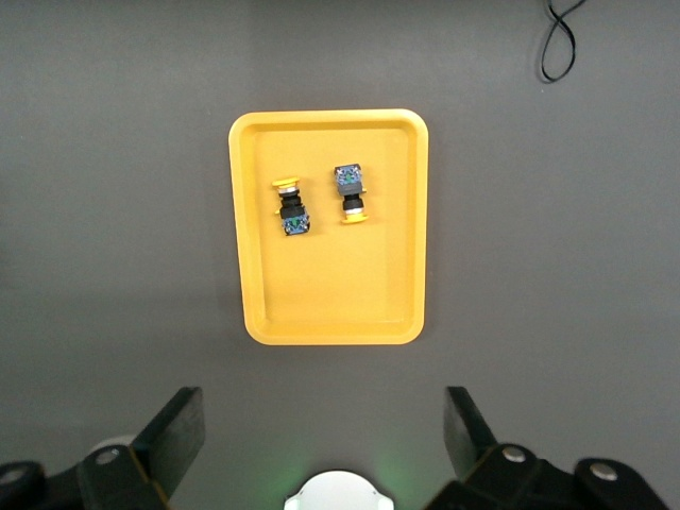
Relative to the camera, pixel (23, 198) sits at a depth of 60.8cm.
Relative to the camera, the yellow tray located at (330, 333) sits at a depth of 62.2cm.
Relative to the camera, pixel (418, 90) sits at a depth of 55.0cm.
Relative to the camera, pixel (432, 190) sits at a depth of 58.2cm.
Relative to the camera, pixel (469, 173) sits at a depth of 57.4cm.
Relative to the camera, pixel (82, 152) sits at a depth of 58.8cm.
